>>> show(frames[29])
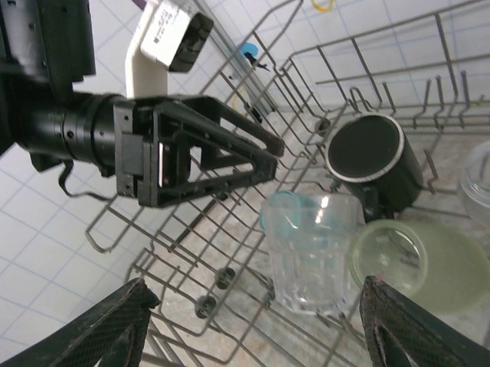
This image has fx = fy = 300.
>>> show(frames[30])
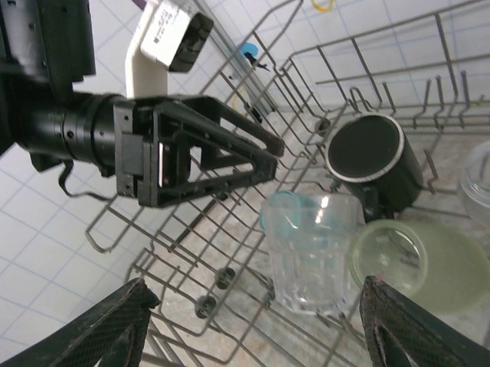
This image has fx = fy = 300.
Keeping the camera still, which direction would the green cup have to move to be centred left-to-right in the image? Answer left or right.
left
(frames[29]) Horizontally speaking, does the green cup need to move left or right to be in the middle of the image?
left
